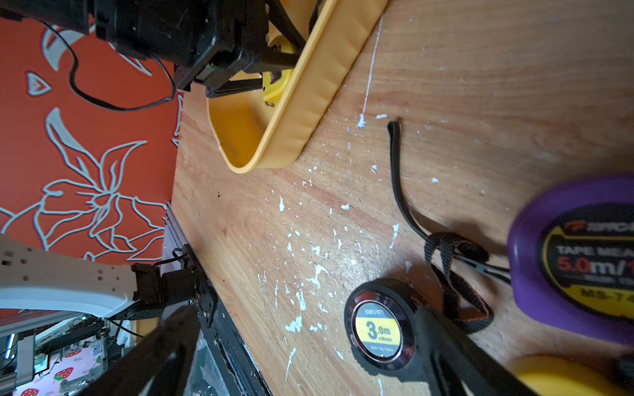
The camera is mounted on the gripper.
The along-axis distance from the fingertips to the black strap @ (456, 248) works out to 0.05 metres.
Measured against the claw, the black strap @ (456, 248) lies right.
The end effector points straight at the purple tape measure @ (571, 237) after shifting 0.11 metres right and 0.03 metres up.
